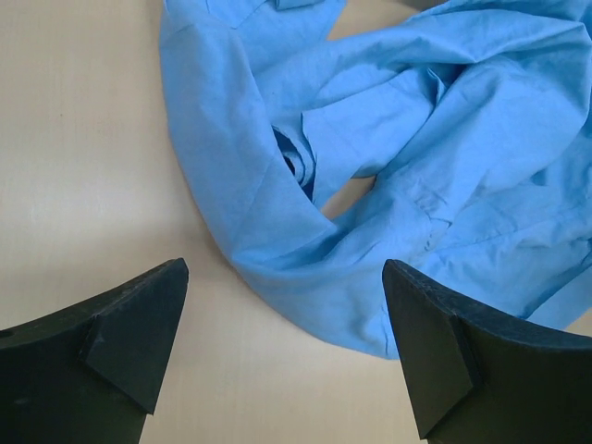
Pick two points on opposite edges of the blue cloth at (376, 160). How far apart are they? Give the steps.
Physical span ~ 24.7 cm
Opposite edges: (376, 31), (376, 354)
Apparent span = 354 - 31 = 323 px
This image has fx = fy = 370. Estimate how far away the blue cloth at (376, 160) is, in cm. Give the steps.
Depth = focal length * physical span / apparent span = 370 * 24.7 / 323 = 28.3 cm
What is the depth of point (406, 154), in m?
0.284
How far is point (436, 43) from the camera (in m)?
0.272
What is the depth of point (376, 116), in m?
0.260
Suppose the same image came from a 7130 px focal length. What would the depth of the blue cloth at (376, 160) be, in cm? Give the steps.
Depth = focal length * physical span / apparent span = 7130 * 24.7 / 323 = 545.2 cm
